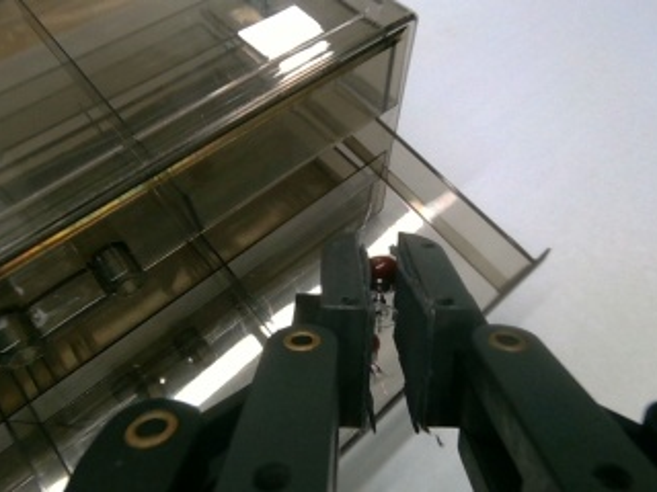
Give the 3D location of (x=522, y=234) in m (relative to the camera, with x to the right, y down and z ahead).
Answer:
(0.093, -0.005, 0.213)

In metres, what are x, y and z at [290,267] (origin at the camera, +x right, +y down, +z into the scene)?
(-0.016, 0.009, 0.189)

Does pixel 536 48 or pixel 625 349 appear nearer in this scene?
pixel 625 349

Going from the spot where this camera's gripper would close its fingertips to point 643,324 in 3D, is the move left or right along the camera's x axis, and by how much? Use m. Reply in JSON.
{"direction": "right", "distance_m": 0.127}

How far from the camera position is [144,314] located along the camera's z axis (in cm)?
13.6

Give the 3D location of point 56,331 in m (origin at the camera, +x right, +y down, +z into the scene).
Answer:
(-0.061, 0.019, 0.101)

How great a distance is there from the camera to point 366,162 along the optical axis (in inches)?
6.51

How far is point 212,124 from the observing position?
10.6cm

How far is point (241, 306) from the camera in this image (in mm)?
183

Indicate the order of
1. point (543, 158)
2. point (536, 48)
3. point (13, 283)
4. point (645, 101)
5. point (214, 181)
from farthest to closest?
1. point (536, 48)
2. point (645, 101)
3. point (543, 158)
4. point (214, 181)
5. point (13, 283)

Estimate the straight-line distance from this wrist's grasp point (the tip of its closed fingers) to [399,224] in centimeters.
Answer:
10.5

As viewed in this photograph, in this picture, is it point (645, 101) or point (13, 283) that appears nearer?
point (13, 283)

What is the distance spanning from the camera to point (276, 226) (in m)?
0.154

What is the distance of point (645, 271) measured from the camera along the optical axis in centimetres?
20.4

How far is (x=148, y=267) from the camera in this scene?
120 millimetres

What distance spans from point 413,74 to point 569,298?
6.07 inches

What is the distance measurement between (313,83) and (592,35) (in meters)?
0.261

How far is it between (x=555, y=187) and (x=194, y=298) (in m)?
0.185

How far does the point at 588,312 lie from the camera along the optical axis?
194mm

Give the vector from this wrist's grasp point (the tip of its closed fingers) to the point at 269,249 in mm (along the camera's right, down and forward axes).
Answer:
(-32, -6, 47)

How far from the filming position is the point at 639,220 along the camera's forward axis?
217mm

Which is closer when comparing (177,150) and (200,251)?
(177,150)

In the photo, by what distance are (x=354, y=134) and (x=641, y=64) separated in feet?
0.763

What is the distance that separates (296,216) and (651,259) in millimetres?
171

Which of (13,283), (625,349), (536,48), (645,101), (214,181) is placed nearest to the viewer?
(13,283)

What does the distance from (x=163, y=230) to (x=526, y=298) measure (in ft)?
0.515

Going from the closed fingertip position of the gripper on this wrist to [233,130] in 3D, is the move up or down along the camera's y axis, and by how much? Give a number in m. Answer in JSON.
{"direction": "up", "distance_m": 0.036}
